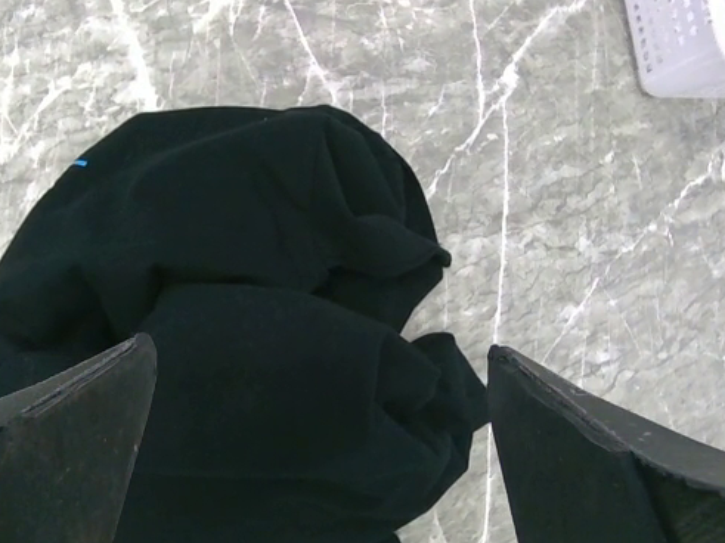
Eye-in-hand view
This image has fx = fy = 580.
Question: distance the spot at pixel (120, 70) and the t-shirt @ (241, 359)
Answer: 22.0 cm or so.

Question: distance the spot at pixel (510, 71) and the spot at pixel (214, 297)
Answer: 31.5 cm or so.

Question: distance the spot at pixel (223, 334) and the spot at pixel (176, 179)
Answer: 8.6 cm or so.

